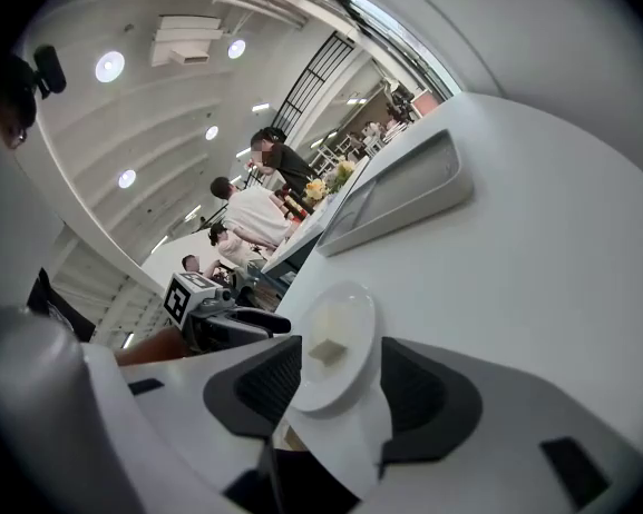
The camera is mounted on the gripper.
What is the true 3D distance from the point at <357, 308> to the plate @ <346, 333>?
approx. 3.1 cm

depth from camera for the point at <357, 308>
approx. 18.6 cm

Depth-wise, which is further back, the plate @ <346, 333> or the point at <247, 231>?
the point at <247, 231>

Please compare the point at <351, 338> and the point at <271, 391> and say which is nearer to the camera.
the point at <271, 391>

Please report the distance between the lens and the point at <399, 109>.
approx. 293.1 cm

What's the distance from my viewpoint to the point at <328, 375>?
approx. 15.1 cm

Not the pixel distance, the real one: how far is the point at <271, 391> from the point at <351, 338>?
approx. 10.6 cm

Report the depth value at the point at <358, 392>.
approx. 11.8 cm

